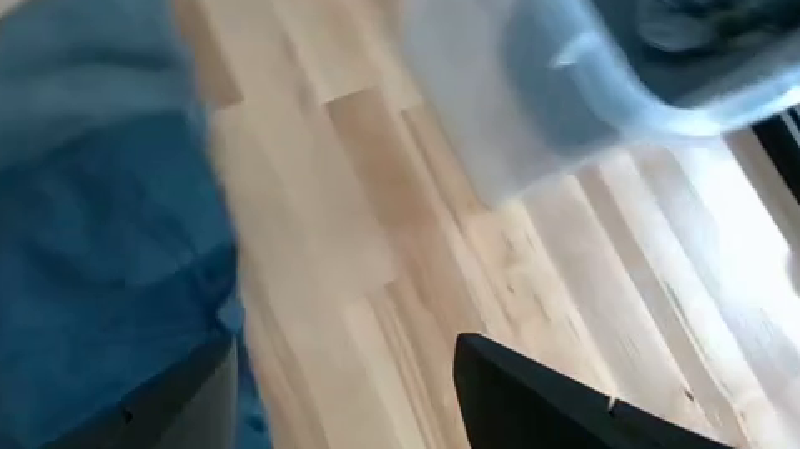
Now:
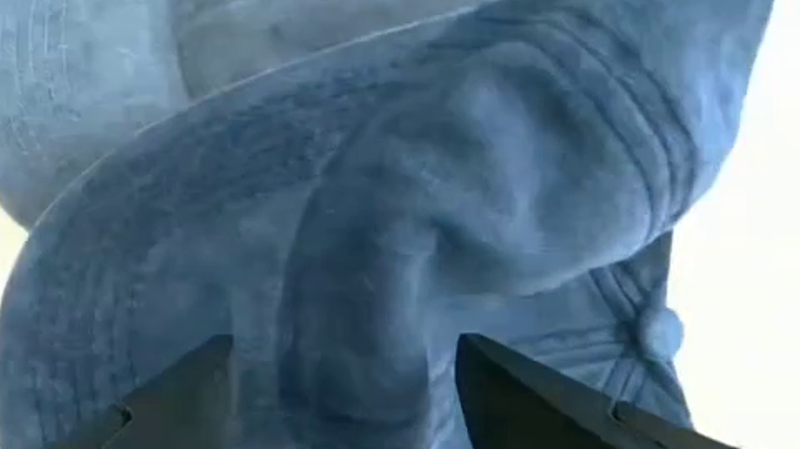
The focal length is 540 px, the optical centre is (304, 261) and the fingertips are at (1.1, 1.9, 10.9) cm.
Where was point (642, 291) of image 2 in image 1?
[220, 291]
